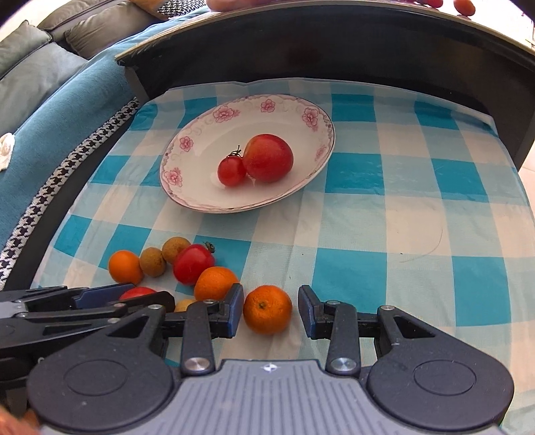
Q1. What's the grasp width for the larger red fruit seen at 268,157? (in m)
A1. approximately 0.045 m

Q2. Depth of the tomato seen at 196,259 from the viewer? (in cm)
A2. approximately 18.6 cm

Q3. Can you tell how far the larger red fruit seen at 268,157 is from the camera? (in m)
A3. approximately 0.209 m

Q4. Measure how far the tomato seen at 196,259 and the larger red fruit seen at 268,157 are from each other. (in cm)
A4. approximately 10.5 cm

